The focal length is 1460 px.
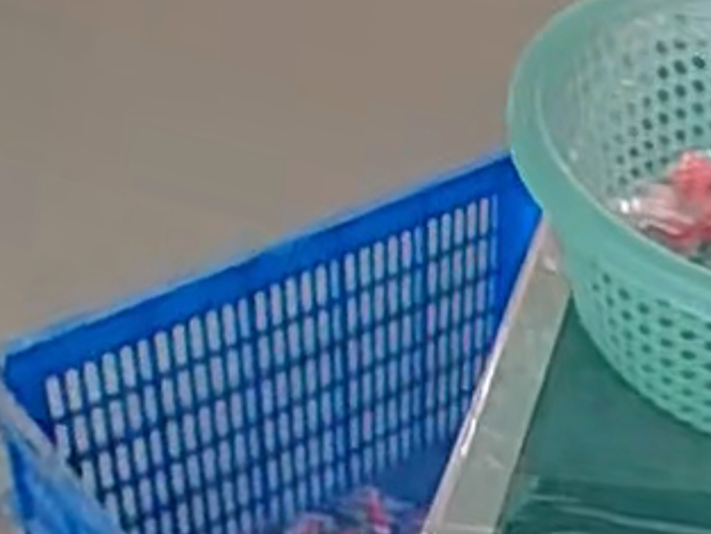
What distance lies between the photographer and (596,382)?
1.976ft

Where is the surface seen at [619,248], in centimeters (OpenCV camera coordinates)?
(9.5, -0.6, 52.2)

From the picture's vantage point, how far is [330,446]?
5.379 feet

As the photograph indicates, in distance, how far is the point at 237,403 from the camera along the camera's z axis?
4.982 feet

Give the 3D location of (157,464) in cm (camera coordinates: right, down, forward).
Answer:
(-18.8, 19.2, 148.8)

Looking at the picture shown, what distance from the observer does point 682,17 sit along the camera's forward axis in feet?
2.202

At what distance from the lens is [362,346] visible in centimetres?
159.8

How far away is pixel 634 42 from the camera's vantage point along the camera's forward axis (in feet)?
2.201

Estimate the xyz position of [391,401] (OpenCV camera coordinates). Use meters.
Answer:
(0.043, 0.152, 1.679)

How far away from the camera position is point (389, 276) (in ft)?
5.143

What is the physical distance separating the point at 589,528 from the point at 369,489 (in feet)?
3.744

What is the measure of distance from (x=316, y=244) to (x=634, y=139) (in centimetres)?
75.3

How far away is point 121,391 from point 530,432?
87.9cm

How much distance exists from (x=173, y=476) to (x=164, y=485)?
12 millimetres

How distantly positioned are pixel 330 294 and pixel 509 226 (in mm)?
213

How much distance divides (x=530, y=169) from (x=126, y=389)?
0.908 meters

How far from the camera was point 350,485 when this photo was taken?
1.667 meters

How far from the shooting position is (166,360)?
56.24 inches
